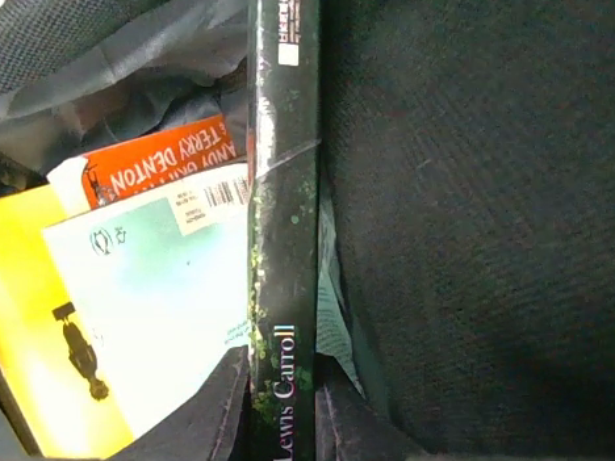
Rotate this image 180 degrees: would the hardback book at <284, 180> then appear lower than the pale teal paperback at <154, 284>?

Yes.

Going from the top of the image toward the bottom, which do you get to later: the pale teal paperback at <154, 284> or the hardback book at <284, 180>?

The pale teal paperback.

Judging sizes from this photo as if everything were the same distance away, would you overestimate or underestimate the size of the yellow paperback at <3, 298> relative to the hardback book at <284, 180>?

Underestimate.

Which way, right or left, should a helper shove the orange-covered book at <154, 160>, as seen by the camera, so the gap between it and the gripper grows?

Left.

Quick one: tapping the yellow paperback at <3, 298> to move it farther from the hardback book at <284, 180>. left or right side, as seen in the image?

Right.

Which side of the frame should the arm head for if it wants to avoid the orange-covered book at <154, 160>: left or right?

Right.

